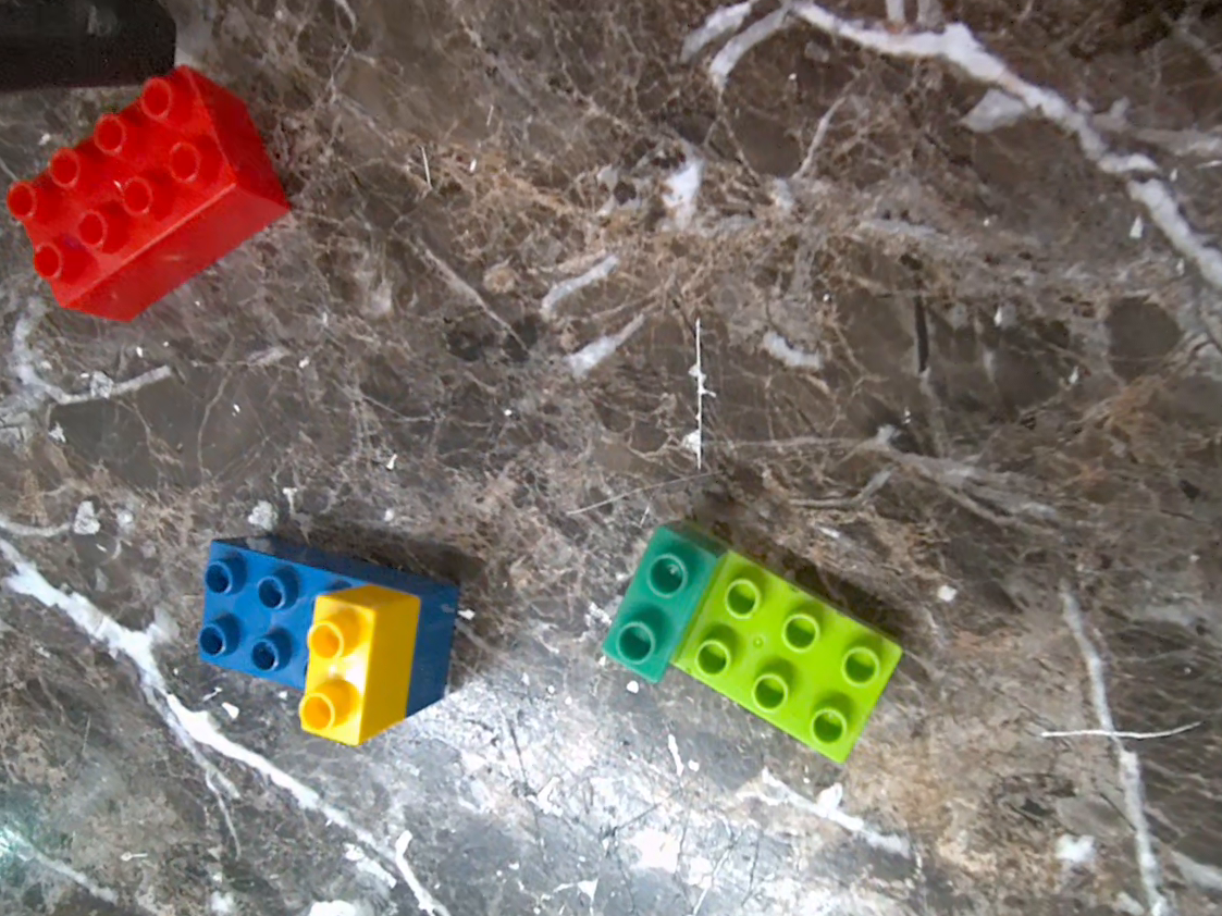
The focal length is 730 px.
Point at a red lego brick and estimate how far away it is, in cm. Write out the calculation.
Position in the image: (147, 194)
Opposite edges: (36, 270), (253, 123)
Size in pixels = sqrt((253 - 36)**2 + (270 - 123)**2) = 262 px
True size ~ 6.7 cm
Distance = focal length * true size / size in pixels = 730 * 6.7 / 262 = 18.7 cm
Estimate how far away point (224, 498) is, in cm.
21.7
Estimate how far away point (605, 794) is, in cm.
20.5
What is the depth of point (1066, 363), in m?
0.173
